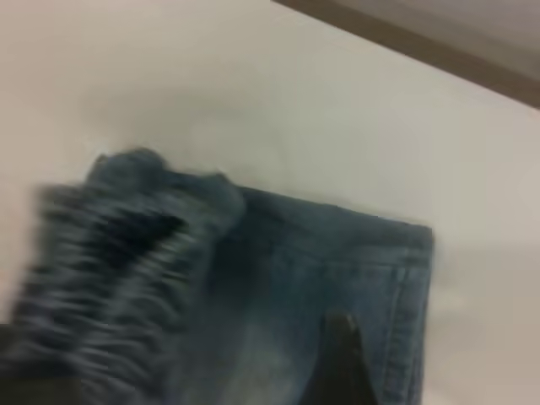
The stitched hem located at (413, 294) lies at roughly 14 inches from the camera.
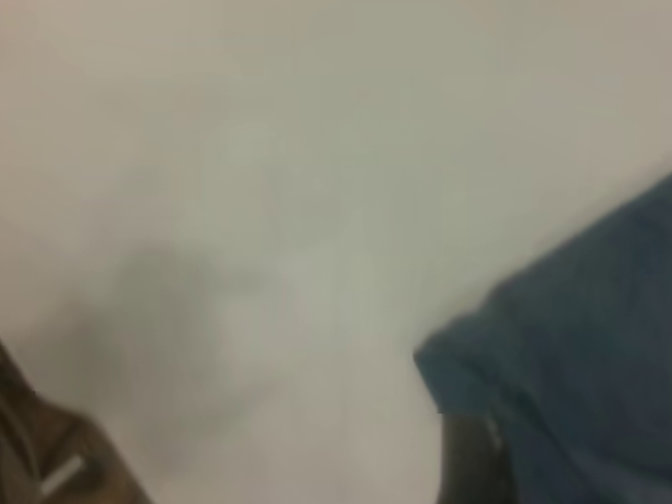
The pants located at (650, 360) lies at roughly 21 inches from the camera.
